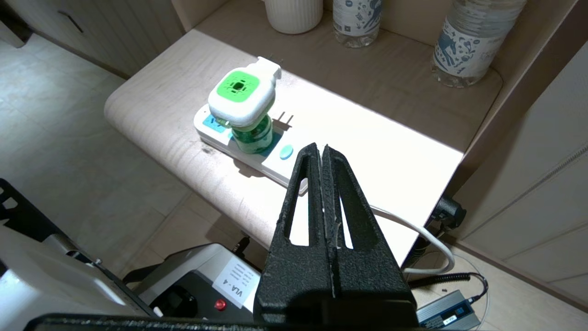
Query: The power strip located at (265, 166) is how far from the spot at pixel (362, 131)? Reply in plain English.
Result: The distance is about 12.9 centimetres.
Query: What's the depth of the spot at pixel (532, 250) in this frame? Reply in plain English.
Result: I'd say 75.0 centimetres.
Query: Looking at this photo, what's the depth of the power strip located at (265, 166)? Reply in plain English.
Result: Its depth is about 32.5 centimetres.
Query: depth from camera for the spot at pixel (316, 99)
Reply in plain English.
Result: Roughly 39.9 centimetres from the viewpoint.
Query: Using depth, how far is the spot at pixel (392, 237) from the spot at pixel (191, 44)? Reply in plain English.
Result: Roughly 42.4 centimetres in a straight line.
Query: The spot at pixel (392, 237) and the spot at pixel (362, 131): which one is nearer to the camera? Reply in plain English.
Result: That's the spot at pixel (392, 237).
